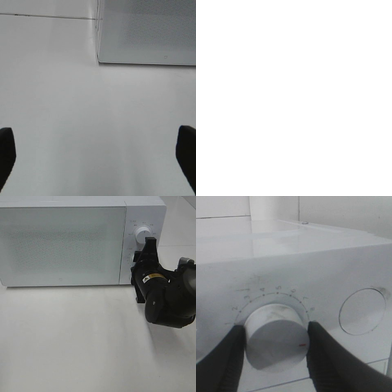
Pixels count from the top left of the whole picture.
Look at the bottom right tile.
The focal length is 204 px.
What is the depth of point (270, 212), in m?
0.551
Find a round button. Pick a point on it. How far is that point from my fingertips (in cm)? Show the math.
Where the fingertips would meet: pixel (272, 339), depth ≈ 12.0 cm
Round button: pixel (362, 311), depth ≈ 13.5 cm
Forward = object depth − fingertip depth = 13.5 − 12.0 = 1.5 cm
Right of the fingertips ≈ 5.9 cm
Down from the fingertips ≈ -1.5 cm
Distance = √(forward² + right² + down²) = √(1.5² + 5.9² + (-1.5)²) = 6.3 cm
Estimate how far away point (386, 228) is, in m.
0.165
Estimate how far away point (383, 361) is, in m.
0.157
